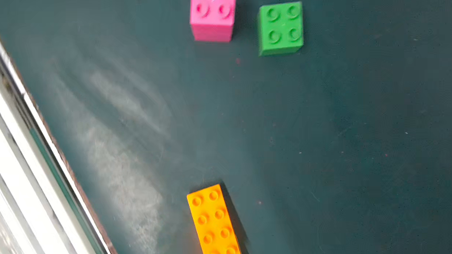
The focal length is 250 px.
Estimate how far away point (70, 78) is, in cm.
23.1
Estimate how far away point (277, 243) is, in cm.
23.7
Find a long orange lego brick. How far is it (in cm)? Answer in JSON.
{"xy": [217, 238], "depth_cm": 22.0}
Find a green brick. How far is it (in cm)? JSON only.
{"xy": [280, 18], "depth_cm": 19.9}
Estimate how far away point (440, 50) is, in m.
0.218
